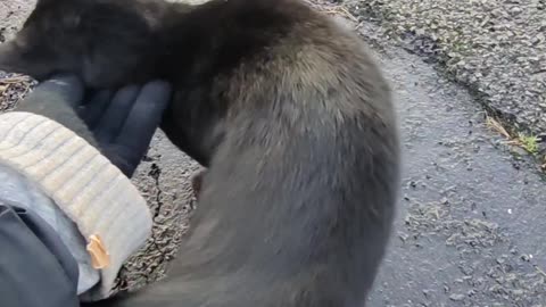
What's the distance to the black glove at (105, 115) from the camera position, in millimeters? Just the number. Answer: 1293
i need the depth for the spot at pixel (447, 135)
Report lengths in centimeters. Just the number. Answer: 147
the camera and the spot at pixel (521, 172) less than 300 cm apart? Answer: yes
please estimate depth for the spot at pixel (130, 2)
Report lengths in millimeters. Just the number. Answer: 1289
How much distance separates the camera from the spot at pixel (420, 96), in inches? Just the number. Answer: 59
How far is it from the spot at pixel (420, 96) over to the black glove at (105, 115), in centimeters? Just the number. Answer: 38
